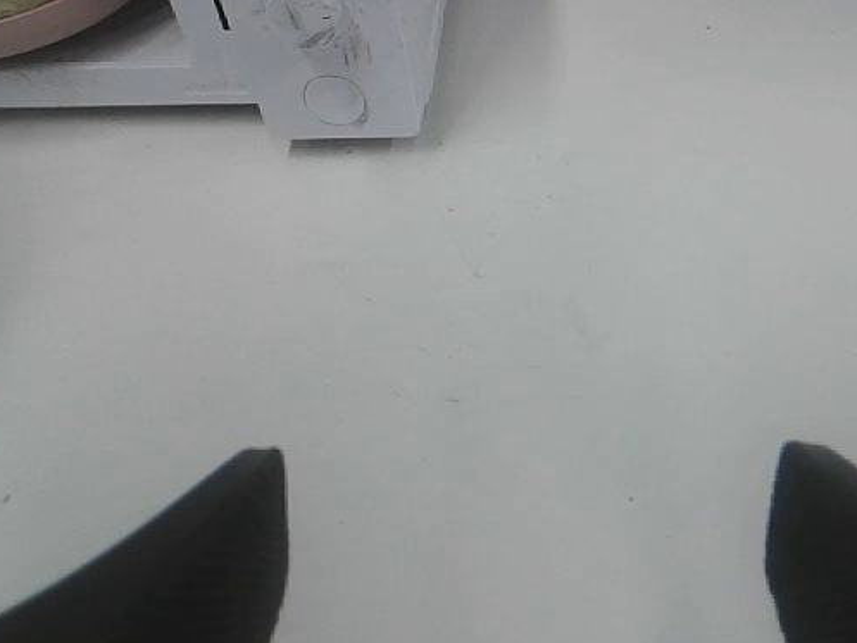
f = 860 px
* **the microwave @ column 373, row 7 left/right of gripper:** left
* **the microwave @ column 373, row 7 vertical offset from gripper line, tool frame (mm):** 46 up
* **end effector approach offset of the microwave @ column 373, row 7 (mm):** 374
